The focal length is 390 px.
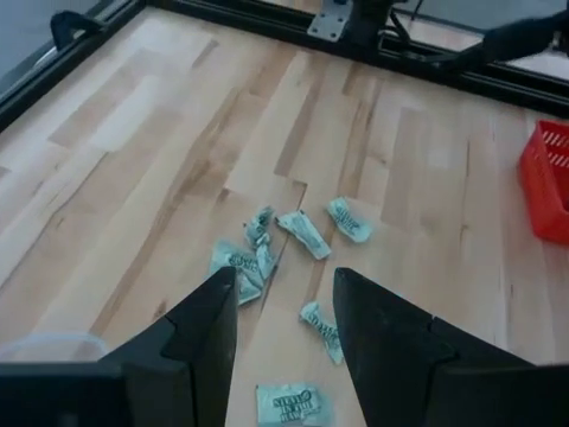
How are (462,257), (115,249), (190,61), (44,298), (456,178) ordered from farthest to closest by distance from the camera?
(190,61)
(456,178)
(462,257)
(115,249)
(44,298)

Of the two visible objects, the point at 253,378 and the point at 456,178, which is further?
the point at 456,178

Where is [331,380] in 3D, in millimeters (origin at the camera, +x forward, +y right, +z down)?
(321, 38, 138)

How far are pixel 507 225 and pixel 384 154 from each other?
0.160 m

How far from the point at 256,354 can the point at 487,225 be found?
11.81 inches

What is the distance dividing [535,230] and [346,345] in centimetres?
43.7

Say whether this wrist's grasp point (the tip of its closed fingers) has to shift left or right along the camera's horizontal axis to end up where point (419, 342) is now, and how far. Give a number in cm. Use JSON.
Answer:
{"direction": "right", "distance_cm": 2.2}

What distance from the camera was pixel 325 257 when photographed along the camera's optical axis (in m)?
0.391

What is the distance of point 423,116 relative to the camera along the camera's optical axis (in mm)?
552

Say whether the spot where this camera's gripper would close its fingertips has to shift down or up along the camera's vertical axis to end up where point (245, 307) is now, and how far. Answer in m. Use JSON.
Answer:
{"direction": "down", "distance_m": 0.065}

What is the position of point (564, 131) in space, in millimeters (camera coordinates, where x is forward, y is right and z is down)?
(501, 345, -102)

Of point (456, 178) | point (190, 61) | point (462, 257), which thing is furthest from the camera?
point (190, 61)

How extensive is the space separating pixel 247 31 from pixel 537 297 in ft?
1.778

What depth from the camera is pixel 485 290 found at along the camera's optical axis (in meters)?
0.397

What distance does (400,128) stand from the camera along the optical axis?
53.1 cm

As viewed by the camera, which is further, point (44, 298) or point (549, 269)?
point (549, 269)

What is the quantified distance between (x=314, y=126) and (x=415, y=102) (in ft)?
0.551

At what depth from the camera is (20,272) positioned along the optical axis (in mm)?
330

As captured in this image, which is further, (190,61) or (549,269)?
(190,61)

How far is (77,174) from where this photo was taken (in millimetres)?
405

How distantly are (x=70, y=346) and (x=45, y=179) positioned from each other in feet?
0.636

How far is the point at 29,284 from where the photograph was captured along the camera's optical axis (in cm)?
32.5

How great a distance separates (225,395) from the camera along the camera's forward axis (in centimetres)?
8.6

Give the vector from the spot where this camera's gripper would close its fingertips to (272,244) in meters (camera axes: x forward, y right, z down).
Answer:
(0.280, -0.014, 0.012)

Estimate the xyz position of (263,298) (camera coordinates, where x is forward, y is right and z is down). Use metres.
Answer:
(0.354, -0.020, 0.078)

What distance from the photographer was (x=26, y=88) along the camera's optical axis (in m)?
0.453

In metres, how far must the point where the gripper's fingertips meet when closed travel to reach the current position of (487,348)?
0.055
